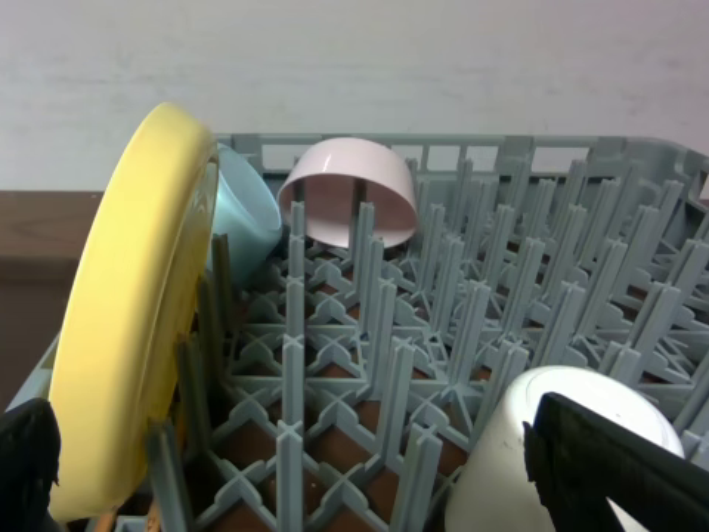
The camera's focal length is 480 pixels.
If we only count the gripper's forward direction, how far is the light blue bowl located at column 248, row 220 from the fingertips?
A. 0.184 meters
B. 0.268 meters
B. 0.268 meters
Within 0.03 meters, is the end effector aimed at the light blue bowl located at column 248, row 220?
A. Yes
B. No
B. No
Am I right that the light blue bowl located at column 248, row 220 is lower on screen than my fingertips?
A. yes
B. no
B. no
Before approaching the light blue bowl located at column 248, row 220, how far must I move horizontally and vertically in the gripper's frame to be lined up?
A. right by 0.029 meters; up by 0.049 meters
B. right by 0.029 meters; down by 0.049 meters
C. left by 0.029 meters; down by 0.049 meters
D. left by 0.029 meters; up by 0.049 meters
C. left by 0.029 meters; down by 0.049 meters
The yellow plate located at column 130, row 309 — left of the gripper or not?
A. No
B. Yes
B. Yes
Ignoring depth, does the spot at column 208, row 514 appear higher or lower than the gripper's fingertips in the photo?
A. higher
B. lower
B. lower
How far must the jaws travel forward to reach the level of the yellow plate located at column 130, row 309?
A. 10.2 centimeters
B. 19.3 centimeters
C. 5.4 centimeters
C. 5.4 centimeters
